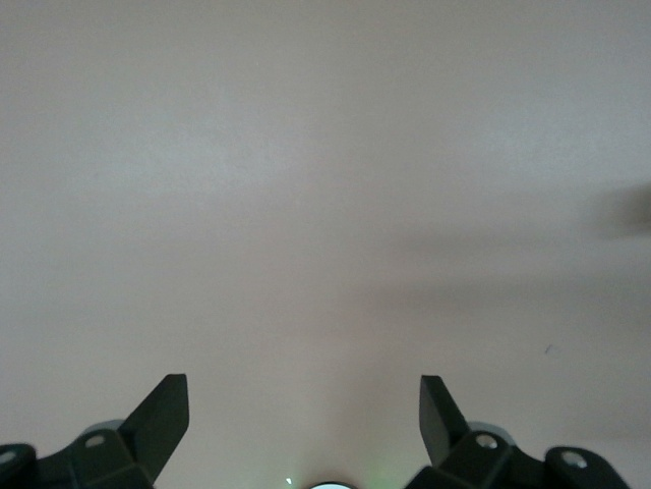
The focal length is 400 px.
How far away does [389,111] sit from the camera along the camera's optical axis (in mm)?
620

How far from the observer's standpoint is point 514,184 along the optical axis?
636mm

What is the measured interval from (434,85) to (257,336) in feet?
1.65

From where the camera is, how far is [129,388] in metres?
0.70

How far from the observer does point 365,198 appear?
642 millimetres

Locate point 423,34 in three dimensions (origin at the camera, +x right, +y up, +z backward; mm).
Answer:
(146, 330, -601)

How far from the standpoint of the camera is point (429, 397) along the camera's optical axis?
13.6 centimetres

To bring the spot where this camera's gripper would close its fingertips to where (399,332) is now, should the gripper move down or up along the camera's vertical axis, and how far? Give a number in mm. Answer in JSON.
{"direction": "down", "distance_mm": 81}

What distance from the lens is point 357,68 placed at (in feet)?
2.00

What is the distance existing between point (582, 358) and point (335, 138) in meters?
0.57

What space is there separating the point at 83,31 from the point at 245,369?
1.975 ft

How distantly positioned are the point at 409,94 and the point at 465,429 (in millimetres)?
586

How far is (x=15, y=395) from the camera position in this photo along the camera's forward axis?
27.56 inches

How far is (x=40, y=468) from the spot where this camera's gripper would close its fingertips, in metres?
0.09

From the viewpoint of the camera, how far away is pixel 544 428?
70.1cm

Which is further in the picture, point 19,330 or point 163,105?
point 19,330

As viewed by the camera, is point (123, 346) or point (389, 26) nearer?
point (389, 26)

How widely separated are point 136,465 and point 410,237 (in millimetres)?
592

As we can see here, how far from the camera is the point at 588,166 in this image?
0.63 metres

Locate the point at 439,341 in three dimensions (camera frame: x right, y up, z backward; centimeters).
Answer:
(19.2, -15.9, -67.8)

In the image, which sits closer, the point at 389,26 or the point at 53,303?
the point at 389,26

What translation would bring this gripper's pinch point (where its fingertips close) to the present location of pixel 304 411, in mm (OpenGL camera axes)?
(-33, -226, -537)

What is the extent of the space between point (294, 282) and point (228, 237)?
133 mm

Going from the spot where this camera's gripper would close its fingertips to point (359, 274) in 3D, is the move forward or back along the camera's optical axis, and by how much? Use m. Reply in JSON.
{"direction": "forward", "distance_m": 0.498}

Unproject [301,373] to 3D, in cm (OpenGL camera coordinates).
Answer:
(-4.8, -21.8, -69.1)
